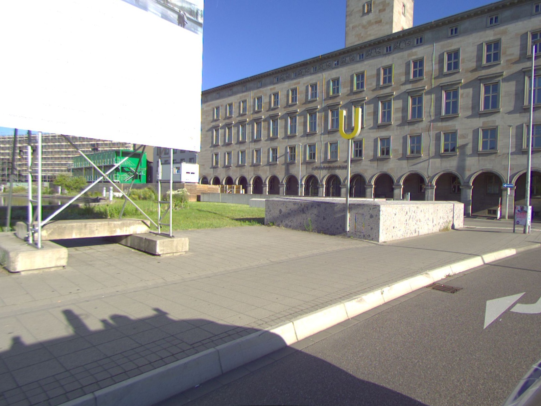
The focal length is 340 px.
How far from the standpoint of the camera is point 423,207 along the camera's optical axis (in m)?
14.0

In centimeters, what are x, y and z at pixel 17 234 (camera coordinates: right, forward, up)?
(-520, 696, -63)

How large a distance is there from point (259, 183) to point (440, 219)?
44.3 metres

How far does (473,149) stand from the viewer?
110ft

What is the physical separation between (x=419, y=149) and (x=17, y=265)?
4454cm

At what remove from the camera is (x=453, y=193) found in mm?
37990

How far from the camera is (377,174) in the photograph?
133ft

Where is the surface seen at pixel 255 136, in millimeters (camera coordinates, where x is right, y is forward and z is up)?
(-2362, 54573, 10366)

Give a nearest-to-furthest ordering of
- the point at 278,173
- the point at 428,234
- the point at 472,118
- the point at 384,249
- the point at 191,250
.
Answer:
the point at 191,250, the point at 384,249, the point at 428,234, the point at 472,118, the point at 278,173

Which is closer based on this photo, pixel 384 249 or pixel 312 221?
pixel 384 249

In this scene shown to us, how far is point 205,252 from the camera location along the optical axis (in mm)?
7744

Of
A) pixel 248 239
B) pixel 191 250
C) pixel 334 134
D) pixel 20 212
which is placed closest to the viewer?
pixel 191 250

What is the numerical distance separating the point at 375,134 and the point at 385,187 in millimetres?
6998

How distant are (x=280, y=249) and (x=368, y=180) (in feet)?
115

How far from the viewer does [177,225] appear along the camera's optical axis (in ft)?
40.8

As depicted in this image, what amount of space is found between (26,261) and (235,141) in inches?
2112

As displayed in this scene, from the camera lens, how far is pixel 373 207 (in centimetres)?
1125

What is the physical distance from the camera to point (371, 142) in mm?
40996

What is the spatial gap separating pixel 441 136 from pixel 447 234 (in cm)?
2564

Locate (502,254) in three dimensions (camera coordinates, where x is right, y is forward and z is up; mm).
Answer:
(6463, 9319, -1374)

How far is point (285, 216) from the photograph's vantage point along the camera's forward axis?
1385 centimetres

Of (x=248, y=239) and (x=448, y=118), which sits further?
(x=448, y=118)

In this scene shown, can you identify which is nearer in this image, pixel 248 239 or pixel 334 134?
pixel 248 239
